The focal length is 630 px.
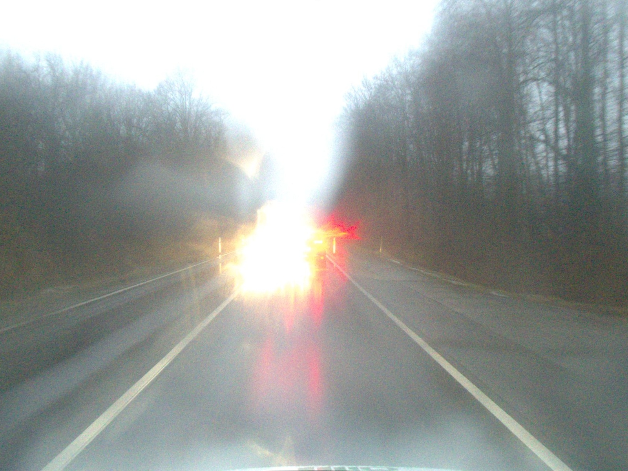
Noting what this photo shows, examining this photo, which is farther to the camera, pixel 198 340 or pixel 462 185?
pixel 462 185

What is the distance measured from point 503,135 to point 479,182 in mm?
2547

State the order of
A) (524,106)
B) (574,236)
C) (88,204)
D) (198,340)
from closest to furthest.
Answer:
(198,340) → (574,236) → (524,106) → (88,204)

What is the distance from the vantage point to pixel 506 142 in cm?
3216

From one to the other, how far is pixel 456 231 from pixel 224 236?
650 inches

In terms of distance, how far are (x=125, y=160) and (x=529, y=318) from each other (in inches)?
1437

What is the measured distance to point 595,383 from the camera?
23.4ft

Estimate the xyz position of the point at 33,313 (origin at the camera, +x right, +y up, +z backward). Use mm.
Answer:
(-5739, -1525, -13011)

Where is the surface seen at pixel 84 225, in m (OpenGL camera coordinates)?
(-12.14, 0.49, -33.54)

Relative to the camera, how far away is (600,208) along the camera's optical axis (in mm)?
23463

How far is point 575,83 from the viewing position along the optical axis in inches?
938

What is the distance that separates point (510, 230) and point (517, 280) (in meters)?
2.68

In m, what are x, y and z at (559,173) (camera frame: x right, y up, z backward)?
(8.56, 2.06, -22.06)

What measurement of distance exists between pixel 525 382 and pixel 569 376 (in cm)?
98

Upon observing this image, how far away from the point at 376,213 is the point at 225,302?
161 ft

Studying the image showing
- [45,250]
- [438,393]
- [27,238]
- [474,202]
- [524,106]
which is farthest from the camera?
[474,202]

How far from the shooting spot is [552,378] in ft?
23.6

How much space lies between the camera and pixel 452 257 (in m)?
37.6

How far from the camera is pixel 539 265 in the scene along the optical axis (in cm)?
2315

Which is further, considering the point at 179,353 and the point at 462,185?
the point at 462,185

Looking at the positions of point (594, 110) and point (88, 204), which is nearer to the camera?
point (594, 110)

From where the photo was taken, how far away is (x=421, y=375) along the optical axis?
22.7ft

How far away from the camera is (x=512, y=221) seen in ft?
90.2
